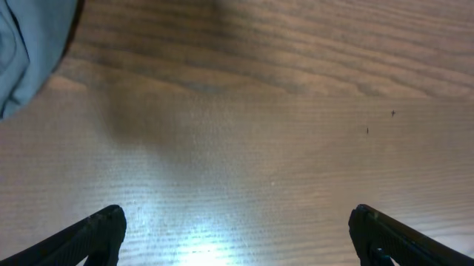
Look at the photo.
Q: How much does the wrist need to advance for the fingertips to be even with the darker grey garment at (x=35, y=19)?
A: 3.3 in
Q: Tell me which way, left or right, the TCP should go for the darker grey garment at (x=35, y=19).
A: left
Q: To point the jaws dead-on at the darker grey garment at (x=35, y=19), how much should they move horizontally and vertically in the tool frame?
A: 4.7 in left; 2.8 in up
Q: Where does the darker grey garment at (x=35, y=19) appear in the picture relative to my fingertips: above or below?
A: above
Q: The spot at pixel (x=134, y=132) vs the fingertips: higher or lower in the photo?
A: higher
